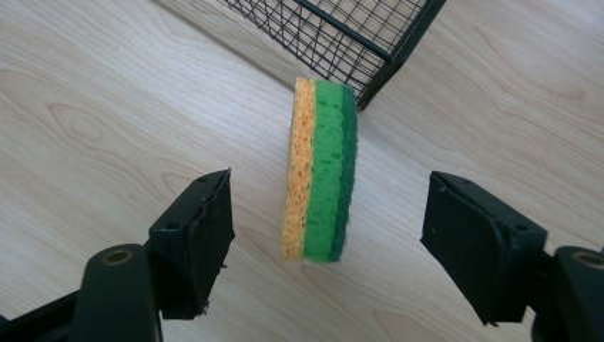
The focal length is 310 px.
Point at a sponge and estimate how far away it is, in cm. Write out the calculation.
Location: (324, 120)
Edges: (313, 259), (328, 82)
Apparent span = √((328 - 313)² + (259 - 82)²) = 178 px
Real span ≈ 7.5 cm
Depth = focal length × real span / apparent span = 310 × 7.5 / 178 = 13.1 cm
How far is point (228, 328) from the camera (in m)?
0.210
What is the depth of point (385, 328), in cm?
21.3
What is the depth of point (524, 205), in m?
0.226
